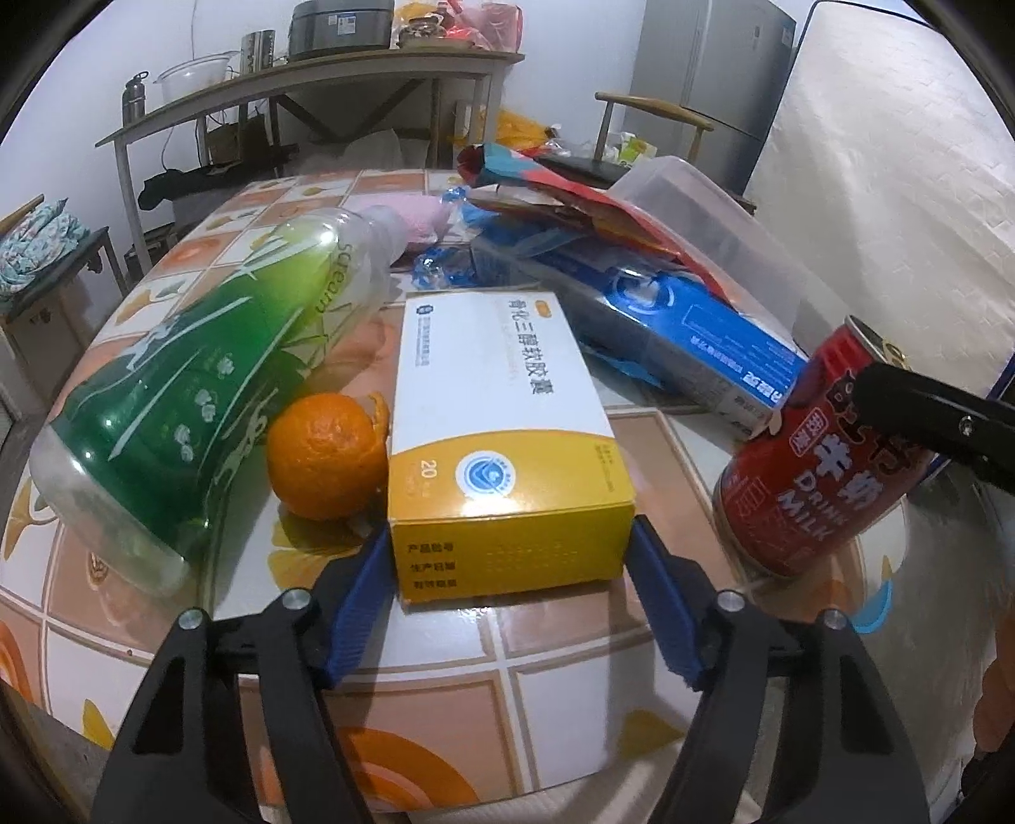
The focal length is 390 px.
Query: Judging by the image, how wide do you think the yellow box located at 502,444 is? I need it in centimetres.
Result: approx. 7cm
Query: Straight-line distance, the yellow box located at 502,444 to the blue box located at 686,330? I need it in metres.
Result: approx. 0.12m
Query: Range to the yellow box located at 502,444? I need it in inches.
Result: approx. 5in
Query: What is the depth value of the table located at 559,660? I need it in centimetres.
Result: approx. 10cm
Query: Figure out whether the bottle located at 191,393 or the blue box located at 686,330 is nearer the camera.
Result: the bottle
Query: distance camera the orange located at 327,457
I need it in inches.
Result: approx. 4in
